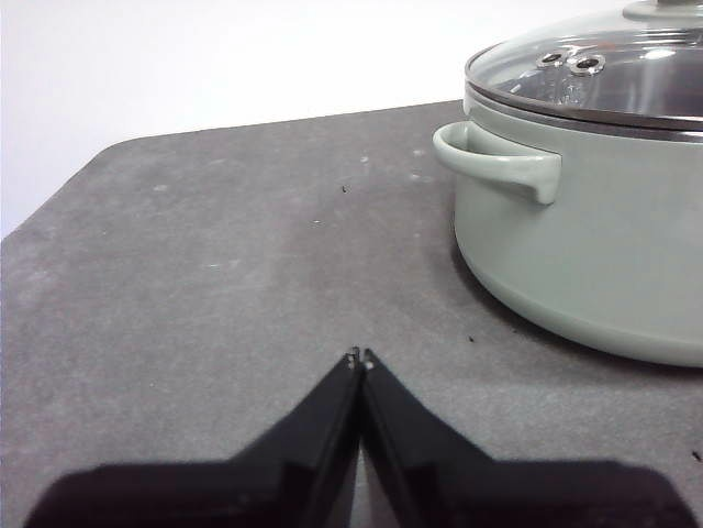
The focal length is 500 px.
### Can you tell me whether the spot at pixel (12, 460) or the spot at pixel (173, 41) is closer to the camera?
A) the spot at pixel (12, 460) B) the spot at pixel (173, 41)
A

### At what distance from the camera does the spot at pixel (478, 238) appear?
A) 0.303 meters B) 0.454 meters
A

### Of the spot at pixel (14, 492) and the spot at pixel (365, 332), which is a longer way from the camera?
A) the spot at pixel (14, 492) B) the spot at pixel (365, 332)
B

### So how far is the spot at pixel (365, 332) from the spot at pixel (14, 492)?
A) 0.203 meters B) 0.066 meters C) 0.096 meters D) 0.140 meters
A

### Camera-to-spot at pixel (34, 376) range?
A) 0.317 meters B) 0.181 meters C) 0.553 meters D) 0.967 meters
A

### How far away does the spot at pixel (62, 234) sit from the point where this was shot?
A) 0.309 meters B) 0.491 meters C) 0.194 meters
B

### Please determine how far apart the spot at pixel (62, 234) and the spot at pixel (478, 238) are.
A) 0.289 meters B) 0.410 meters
B

